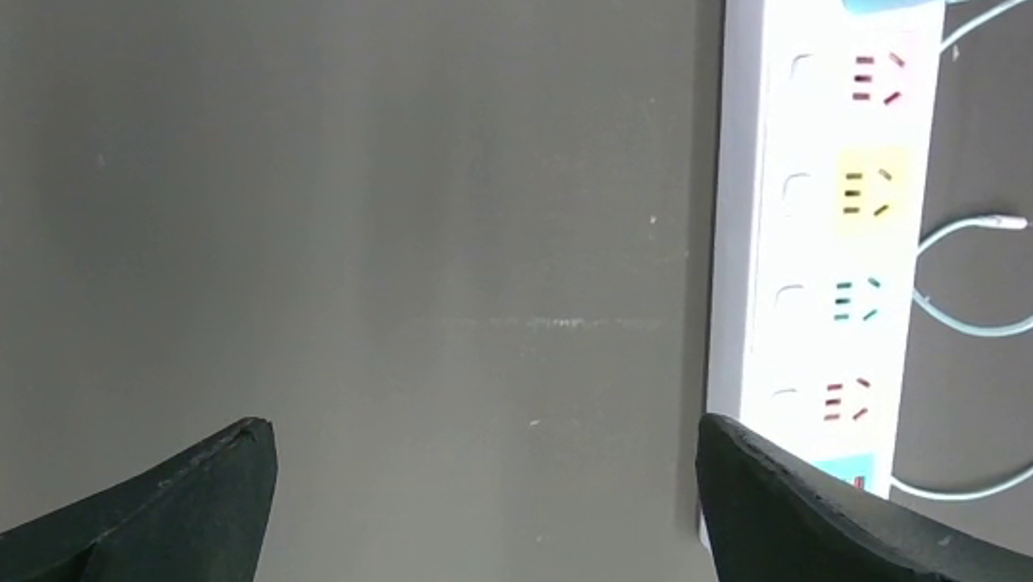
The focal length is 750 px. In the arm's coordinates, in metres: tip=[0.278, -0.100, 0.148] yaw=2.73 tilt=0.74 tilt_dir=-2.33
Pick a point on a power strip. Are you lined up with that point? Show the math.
Power strip: pixel (828, 87)
Spot straight below the gripper: (379, 329)
Offset right in the picture ≈ 0.159 m
Offset up in the picture ≈ 0.086 m
Picture right, in the arm's axes = (cos(yaw), sin(yaw)) = (cos(2.73), sin(2.73)) = (-0.916, 0.400)
Picture up, in the arm's axes = (-sin(yaw), cos(yaw)) = (-0.400, -0.916)
Move = offset right · picture right + offset up · picture up = 0.159 · (-0.916, 0.400) + 0.086 · (-0.400, -0.916) = (-0.180, -0.015) m
Goal = tip + move = (0.278, -0.100) + (-0.180, -0.015) = (0.098, -0.115) m
Length of the move = √((-0.180)² + (-0.015)²) = 0.181 m
Lined up (within 0.02 m)? 0.181 ≥ 0.02, so no
